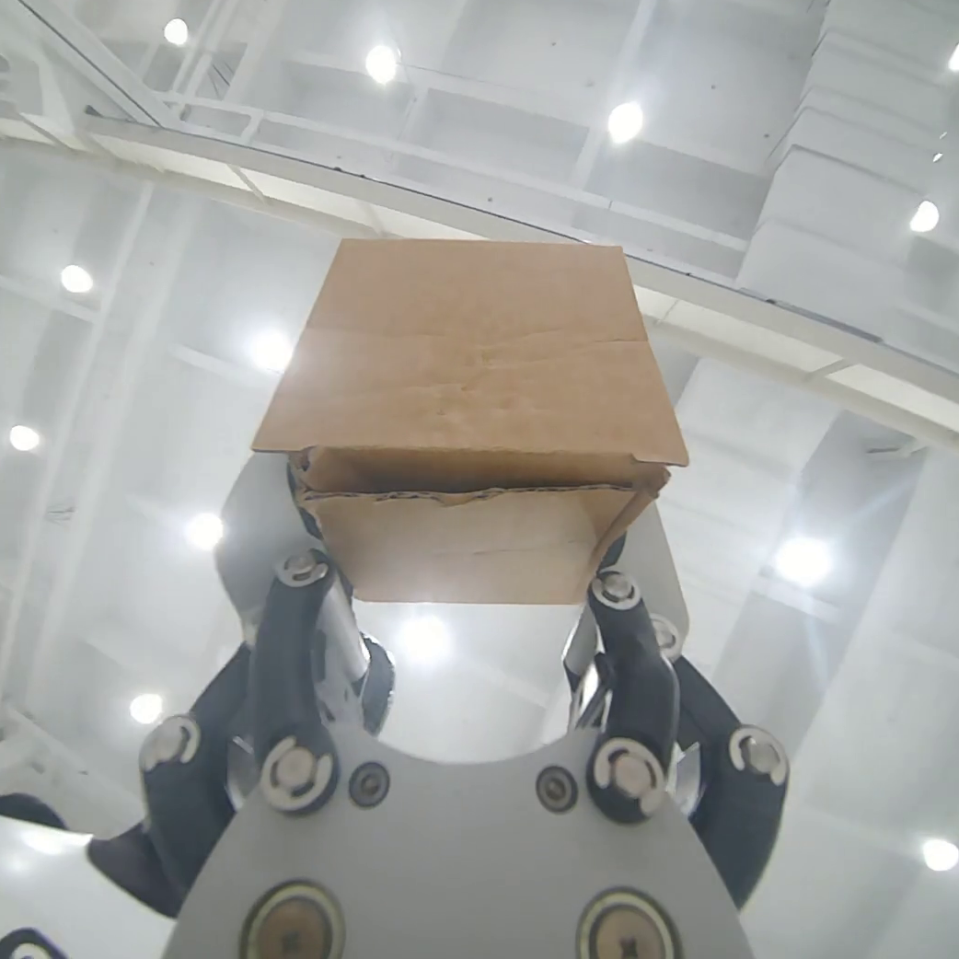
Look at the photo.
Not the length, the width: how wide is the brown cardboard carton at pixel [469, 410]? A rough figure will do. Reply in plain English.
82 mm or so.
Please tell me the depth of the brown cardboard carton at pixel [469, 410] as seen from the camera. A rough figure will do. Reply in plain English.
About 87 mm.
